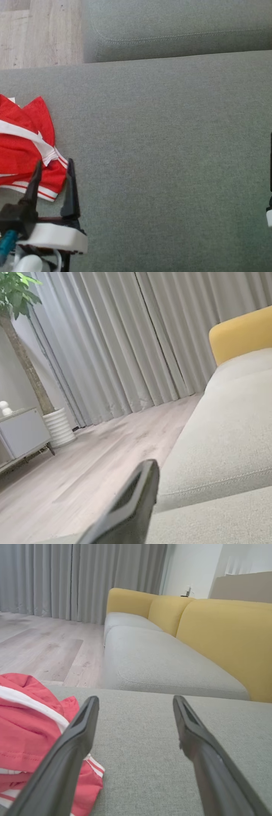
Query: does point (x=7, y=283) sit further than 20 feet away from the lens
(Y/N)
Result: N.
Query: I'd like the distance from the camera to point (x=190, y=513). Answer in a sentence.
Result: The estimated depth of point (x=190, y=513) from the camera is 1.5 feet.
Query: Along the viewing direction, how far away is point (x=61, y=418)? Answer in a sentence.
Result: The distance from the camera to point (x=61, y=418) is 11.6 feet.
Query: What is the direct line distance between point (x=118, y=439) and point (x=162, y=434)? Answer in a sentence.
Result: Going straight from point (x=118, y=439) to point (x=162, y=434) covers 1.8 feet.
